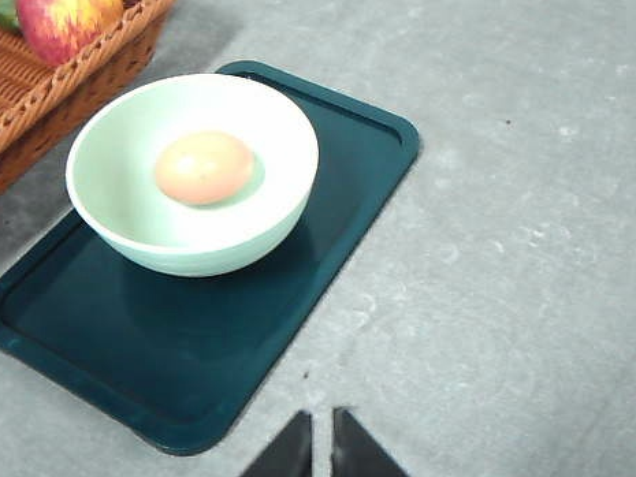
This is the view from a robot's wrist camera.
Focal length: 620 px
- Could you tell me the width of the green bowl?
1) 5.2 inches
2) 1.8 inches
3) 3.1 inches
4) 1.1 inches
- 1)
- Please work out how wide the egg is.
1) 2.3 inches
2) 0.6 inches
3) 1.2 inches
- 1)
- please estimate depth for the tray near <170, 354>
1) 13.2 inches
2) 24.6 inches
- 1)
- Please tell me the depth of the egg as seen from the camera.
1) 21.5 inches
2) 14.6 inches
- 2)
